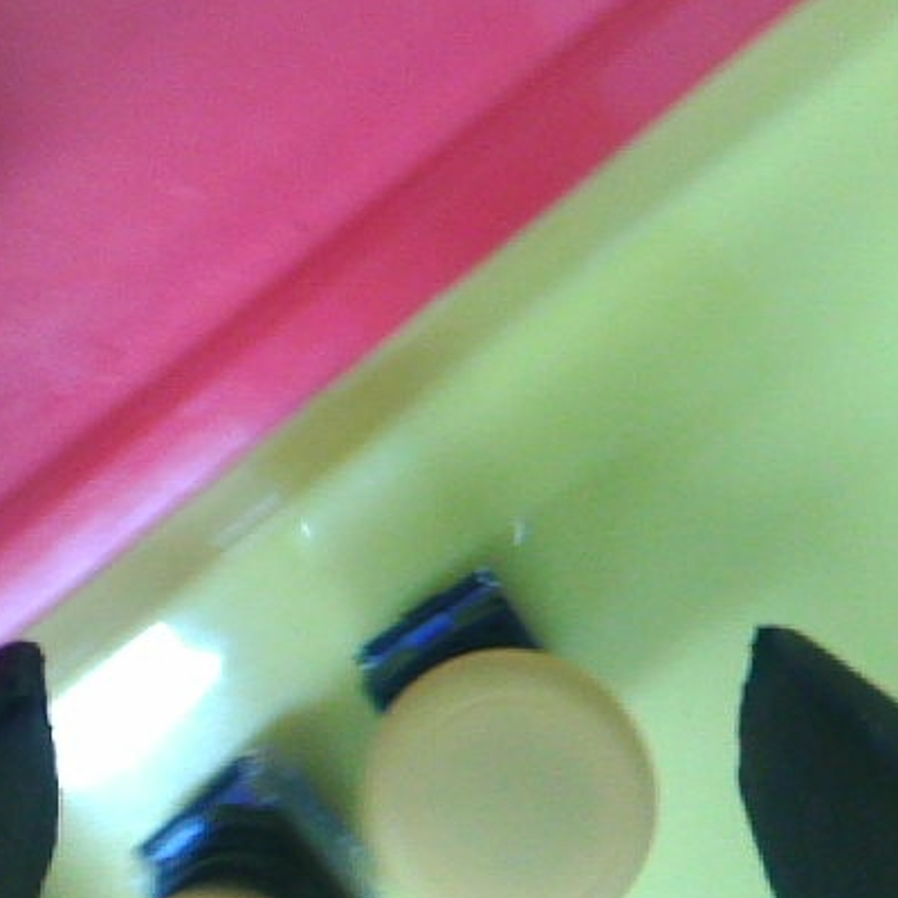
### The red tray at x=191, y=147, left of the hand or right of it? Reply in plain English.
In the photo, the red tray at x=191, y=147 is found to the left of the gripper.

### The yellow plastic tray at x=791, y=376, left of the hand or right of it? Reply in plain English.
In the photo, the yellow plastic tray at x=791, y=376 is found to the right of the gripper.

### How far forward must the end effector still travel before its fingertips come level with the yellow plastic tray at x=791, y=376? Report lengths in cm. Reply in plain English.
Looking down the gripper's axis, the fingertips are behind the yellow plastic tray at x=791, y=376 by 11 centimeters.

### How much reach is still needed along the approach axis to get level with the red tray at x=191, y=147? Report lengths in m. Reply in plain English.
Along where the gripper points, the separation between its tips and the red tray at x=191, y=147 is 0.13 meters.

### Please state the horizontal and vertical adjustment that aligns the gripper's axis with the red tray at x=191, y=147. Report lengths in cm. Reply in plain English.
To center the red tray at x=191, y=147 on the tool axis, the gripper moves 4 centimeters to the left and 4 centimeters up.

